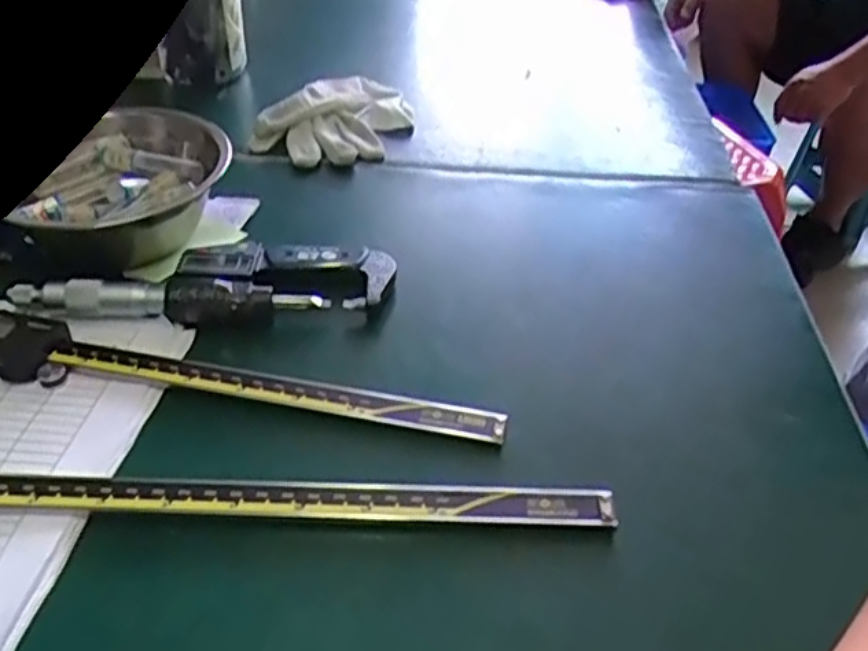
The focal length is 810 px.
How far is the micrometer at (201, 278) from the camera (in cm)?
41.4
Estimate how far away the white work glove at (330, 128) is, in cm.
56.3
